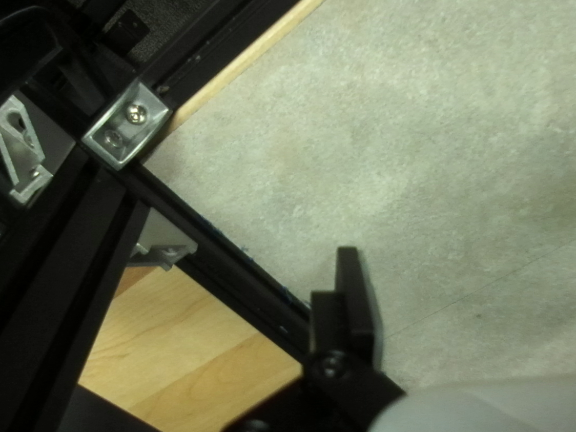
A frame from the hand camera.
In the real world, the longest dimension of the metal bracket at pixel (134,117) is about 3.4 centimetres.
